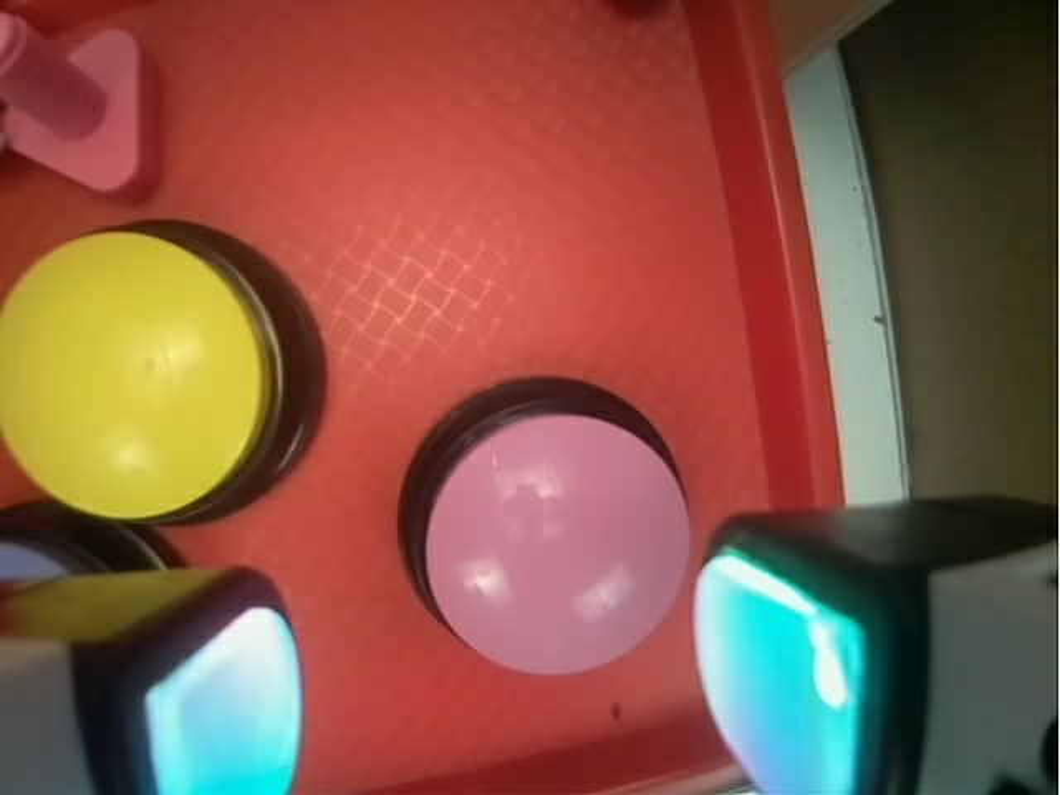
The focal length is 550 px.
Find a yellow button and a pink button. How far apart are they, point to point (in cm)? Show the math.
Yellow button: pixel (134, 371), depth ≈ 12.6 cm
Pink button: pixel (557, 530), depth ≈ 14.0 cm
Difference in the image plane ≈ 10.9 cm
Depth difference = 14.0 - 12.6 = 1.4 cm
Total distance = √(difference in the image plane² + depth difference²) = √(10.9² + 1.4²) = 11.0 cm
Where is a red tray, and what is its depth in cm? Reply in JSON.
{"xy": [509, 189], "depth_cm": 16.9}
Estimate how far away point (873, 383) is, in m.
0.194
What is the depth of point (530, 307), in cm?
17.3
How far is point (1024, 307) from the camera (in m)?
0.143
